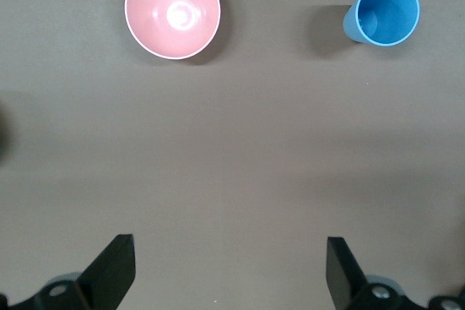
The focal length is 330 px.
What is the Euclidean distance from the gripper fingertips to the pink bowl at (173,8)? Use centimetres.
42.9 cm
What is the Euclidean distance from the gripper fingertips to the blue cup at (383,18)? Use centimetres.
45.0 cm
